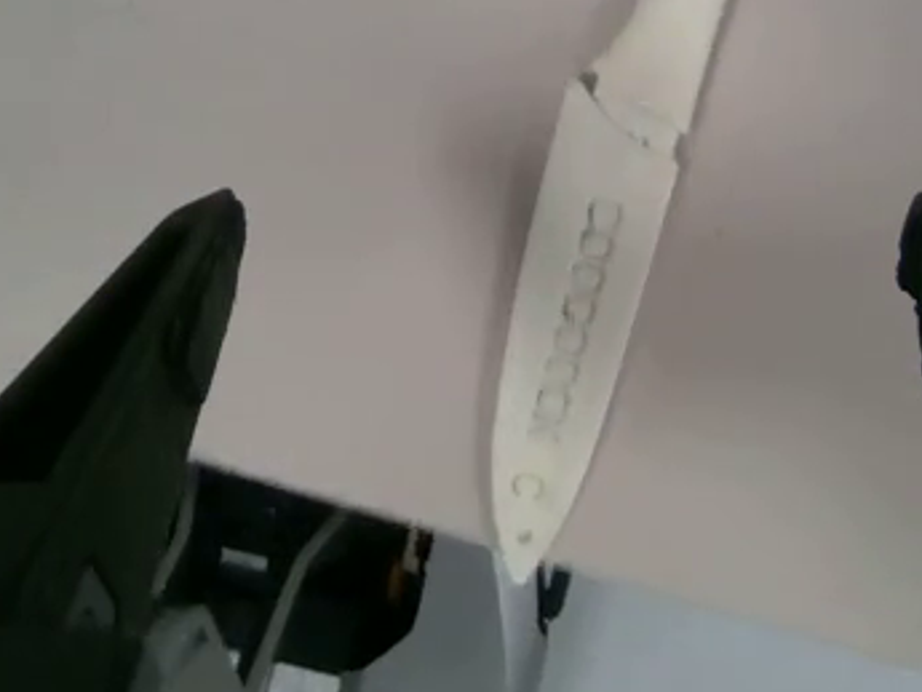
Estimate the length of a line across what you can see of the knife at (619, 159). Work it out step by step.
True size ≈ 2.4 cm
Opposite edges: (553, 139), (673, 176)
Apparent size = √((673 - 553)² + (176 - 139)²) = 126 px
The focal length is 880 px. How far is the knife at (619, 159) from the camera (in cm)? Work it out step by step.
Distance from the camera = focal length · true size / apparent size = 880 · 2.4 / 126 = 16.8 cm
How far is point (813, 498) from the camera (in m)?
0.187
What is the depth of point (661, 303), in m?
0.177
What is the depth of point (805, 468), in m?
0.185
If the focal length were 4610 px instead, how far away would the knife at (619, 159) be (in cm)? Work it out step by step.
Distance from the camera = focal length · true size / apparent size = 4610 · 2.4 / 126 = 87.8 cm
